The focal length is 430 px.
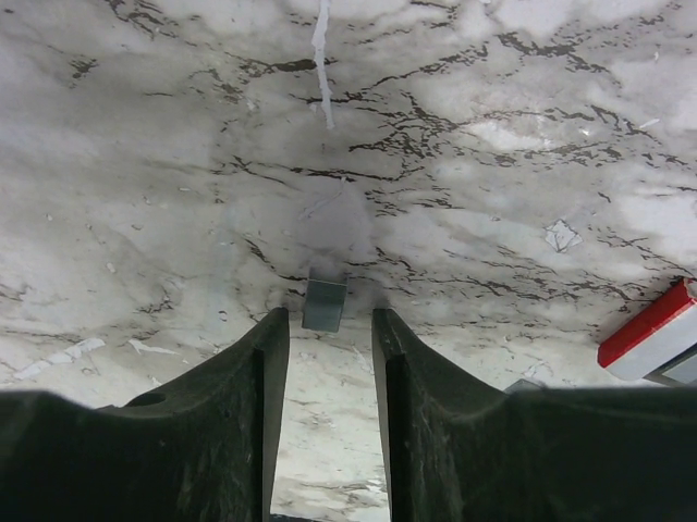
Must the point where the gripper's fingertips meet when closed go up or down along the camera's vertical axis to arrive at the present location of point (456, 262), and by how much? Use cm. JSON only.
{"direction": "up", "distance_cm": 1.8}

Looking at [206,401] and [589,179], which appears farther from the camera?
[589,179]

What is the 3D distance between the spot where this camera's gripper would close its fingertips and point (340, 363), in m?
0.031

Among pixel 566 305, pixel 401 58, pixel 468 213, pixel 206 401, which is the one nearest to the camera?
pixel 206 401

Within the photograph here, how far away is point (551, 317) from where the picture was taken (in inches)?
5.68

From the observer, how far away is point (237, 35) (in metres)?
0.092

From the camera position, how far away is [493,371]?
0.167 m

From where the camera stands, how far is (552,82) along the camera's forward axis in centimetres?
9.4

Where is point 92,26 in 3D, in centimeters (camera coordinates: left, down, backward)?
(5.7, -5.2, -9.3)

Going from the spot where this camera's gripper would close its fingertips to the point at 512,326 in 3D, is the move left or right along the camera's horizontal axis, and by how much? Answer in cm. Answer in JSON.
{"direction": "right", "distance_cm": 6.3}

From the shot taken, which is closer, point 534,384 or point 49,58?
point 49,58

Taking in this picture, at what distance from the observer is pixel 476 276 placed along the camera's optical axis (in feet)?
0.441

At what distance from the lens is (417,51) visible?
0.301 feet

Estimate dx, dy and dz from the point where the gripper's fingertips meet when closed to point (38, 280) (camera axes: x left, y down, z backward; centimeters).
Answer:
(10.4, -1.2, -0.1)

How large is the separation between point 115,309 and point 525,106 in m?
0.150

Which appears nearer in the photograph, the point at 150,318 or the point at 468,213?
the point at 468,213

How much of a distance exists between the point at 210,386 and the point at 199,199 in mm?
61

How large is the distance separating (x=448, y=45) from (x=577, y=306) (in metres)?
0.095

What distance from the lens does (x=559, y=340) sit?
0.153 m

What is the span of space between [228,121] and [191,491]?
0.267 feet

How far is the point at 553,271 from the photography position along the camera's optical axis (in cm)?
13.1

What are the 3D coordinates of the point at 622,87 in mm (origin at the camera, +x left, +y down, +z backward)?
(-60, -39, -94)

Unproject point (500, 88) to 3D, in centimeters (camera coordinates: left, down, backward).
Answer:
(-3.4, -3.9, -9.6)

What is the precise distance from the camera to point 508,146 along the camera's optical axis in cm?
10.5

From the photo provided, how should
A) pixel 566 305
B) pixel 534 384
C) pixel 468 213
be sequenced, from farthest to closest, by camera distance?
pixel 534 384
pixel 566 305
pixel 468 213

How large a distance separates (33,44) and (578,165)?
0.434 feet
